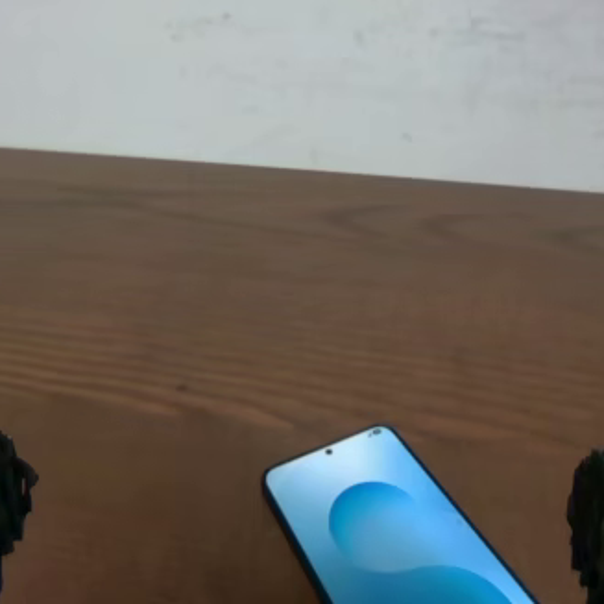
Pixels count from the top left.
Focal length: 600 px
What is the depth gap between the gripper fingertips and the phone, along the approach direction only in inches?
approximately 4.2 in
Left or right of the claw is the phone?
right
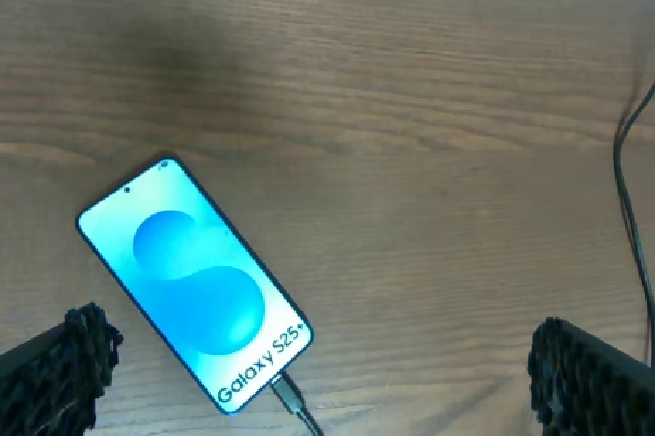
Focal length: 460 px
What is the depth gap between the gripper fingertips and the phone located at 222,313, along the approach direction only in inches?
approximately 6.0 in
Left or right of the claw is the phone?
left
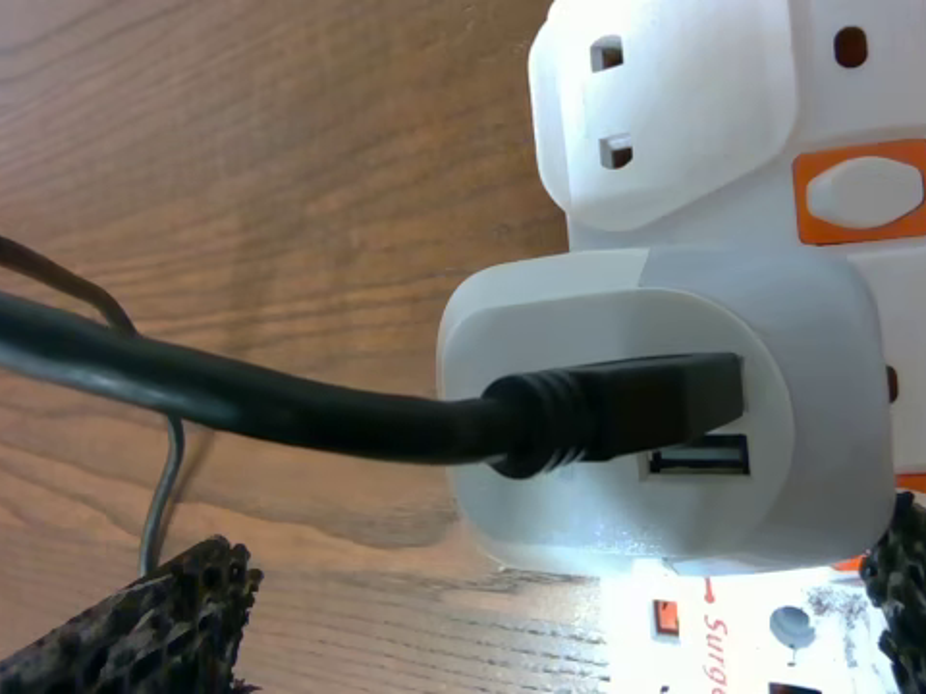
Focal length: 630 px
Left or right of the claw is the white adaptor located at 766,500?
right
